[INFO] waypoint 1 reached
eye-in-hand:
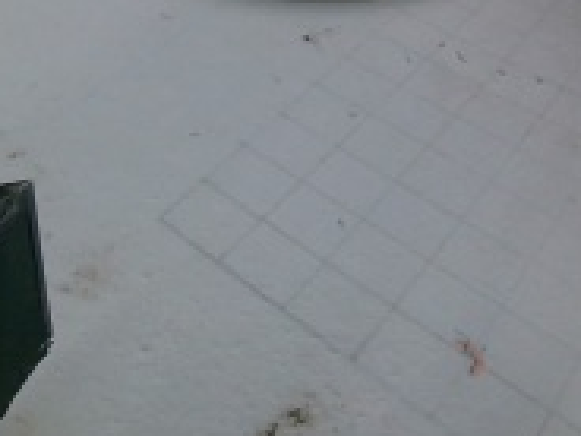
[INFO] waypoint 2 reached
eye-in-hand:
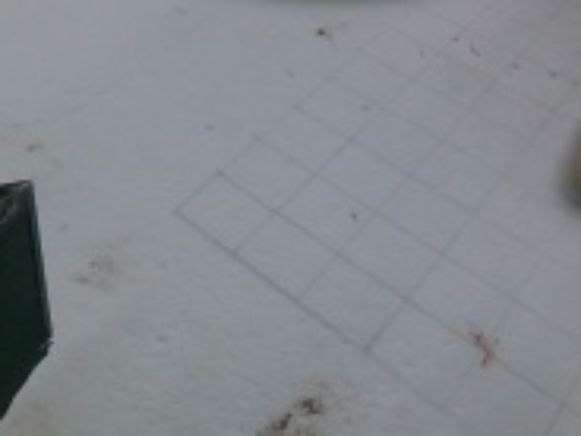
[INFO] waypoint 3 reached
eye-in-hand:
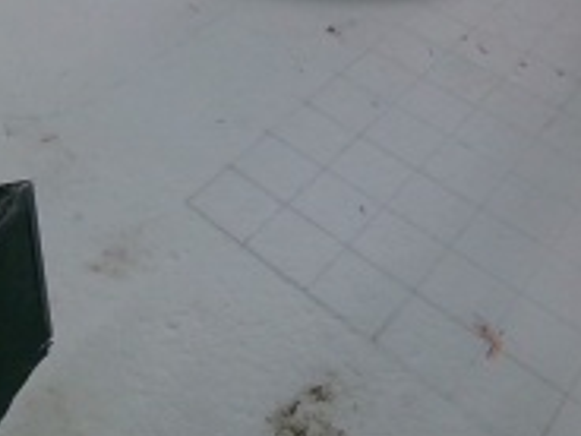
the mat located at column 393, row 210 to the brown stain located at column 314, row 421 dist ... 7 cm
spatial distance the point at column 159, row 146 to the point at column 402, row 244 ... 9 cm
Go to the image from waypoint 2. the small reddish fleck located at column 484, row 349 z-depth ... 18 cm
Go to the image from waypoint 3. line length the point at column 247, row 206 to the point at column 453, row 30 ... 12 cm
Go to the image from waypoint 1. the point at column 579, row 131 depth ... 24 cm
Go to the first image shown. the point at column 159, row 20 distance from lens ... 27 cm
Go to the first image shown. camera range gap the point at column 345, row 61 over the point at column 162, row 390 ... 8 cm
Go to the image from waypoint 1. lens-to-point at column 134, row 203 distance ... 21 cm
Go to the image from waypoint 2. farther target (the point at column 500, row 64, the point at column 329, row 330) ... the point at column 500, row 64
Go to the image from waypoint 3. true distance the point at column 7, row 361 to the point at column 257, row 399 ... 10 cm
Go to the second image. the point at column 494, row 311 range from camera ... 19 cm
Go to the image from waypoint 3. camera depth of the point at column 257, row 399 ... 18 cm
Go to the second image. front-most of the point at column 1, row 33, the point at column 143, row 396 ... the point at column 143, row 396
